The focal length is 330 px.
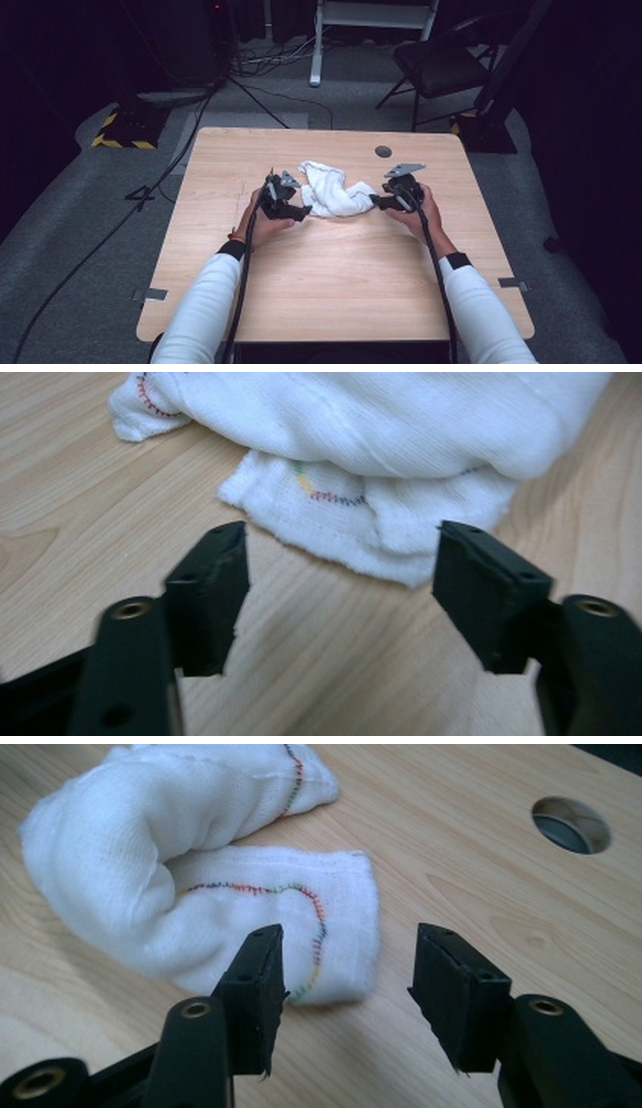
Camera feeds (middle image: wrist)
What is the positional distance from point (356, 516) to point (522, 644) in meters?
0.080

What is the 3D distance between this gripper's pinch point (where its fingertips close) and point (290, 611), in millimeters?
35

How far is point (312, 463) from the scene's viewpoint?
14.4cm

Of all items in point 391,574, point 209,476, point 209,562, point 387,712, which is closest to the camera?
point 209,562

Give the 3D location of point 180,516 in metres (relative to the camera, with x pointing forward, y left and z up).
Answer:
(0.142, 0.061, 0.016)

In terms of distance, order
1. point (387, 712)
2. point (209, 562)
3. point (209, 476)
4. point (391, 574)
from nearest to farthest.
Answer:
point (209, 562) → point (387, 712) → point (391, 574) → point (209, 476)

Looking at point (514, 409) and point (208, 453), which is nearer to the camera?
point (514, 409)

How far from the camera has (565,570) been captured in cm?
13.0

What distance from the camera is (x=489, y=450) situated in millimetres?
119

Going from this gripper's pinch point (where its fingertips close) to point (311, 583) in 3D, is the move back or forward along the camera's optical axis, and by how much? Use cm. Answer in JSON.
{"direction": "forward", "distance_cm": 2.1}

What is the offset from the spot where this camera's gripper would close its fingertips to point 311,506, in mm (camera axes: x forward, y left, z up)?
(32, 9, 16)

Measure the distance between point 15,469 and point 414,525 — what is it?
0.185 metres

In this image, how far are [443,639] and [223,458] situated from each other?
12.5cm

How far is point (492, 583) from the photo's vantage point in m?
0.071

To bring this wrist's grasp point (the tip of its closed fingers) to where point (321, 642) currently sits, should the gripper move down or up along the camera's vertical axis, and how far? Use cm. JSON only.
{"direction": "down", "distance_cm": 3.6}

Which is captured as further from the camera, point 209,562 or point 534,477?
point 534,477

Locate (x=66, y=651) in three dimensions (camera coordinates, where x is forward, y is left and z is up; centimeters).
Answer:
(11.7, 9.2, -3.5)

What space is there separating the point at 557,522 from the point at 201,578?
146mm

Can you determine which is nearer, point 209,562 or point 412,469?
point 209,562

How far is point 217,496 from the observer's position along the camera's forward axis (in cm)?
14.7

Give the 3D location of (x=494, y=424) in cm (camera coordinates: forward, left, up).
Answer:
(11.7, -6.2, 4.7)

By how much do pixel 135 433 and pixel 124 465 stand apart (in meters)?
0.018

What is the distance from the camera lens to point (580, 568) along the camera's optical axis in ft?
0.429

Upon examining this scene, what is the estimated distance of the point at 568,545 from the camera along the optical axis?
135mm

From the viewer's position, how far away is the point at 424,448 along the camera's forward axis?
12.1 cm

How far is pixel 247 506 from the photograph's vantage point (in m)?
0.140

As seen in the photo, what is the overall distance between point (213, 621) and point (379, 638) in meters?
0.067
